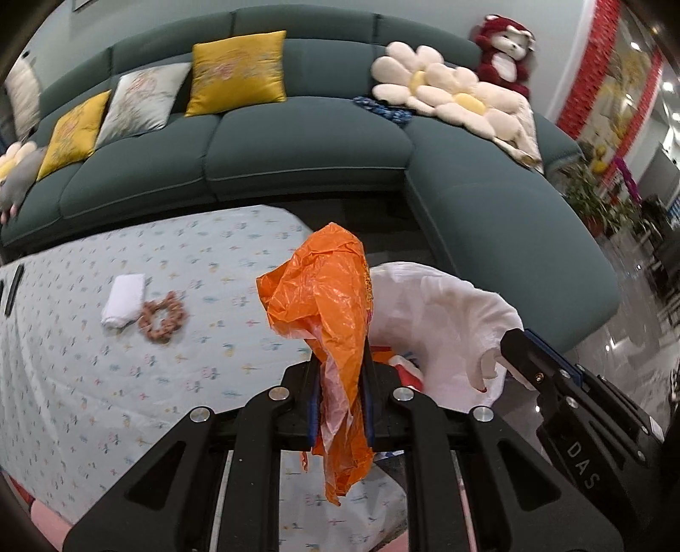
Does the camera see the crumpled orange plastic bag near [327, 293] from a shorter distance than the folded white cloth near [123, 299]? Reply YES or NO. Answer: YES
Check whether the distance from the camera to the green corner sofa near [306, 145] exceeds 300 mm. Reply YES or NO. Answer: YES
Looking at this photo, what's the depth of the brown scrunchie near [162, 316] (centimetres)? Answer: Approximately 30.9 cm.
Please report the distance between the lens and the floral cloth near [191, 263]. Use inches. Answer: Roughly 14.4 in.
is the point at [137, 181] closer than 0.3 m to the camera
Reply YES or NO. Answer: NO
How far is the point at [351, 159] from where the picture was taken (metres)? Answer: The depth is 0.784 m.
